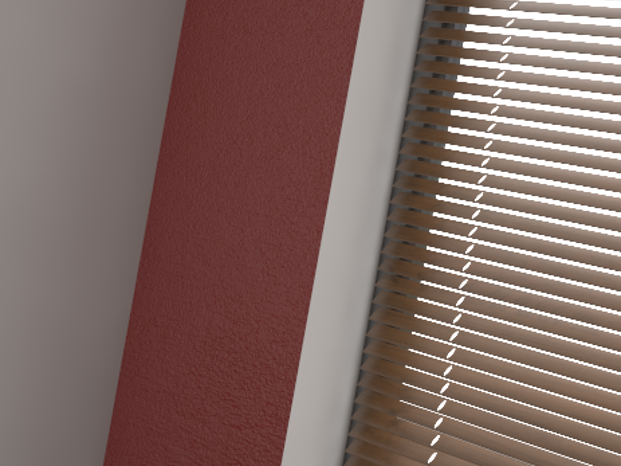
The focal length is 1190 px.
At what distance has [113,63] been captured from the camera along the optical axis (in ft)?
8.27

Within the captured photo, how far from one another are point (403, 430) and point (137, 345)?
64 centimetres

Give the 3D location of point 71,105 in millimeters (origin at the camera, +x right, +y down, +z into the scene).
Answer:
(-495, -264, 2458)

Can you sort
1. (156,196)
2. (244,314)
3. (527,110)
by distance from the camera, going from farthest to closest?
(156,196) > (244,314) > (527,110)

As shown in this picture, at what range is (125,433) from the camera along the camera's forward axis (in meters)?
2.69

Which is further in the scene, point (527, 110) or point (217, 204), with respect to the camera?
point (217, 204)

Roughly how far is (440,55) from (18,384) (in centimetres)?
110

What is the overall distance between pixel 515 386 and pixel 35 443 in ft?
3.35

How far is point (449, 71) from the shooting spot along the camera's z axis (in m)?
2.40

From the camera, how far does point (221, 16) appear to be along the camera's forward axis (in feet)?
8.44

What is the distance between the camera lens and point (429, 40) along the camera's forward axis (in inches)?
97.6

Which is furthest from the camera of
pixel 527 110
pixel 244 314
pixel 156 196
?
pixel 156 196

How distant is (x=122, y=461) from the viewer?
2690 mm

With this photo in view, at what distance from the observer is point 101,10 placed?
8.10ft

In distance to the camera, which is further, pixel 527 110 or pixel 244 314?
pixel 244 314

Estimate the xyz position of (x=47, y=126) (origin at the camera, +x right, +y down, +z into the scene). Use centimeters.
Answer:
(-54, -22, 242)

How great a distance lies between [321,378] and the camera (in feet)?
8.05

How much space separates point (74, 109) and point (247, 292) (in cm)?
52

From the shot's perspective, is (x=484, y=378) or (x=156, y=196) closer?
(x=484, y=378)

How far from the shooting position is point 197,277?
2.58m

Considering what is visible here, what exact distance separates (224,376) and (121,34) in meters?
0.76

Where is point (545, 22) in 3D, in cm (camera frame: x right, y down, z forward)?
(46, -41, 229)

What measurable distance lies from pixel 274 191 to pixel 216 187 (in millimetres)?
163
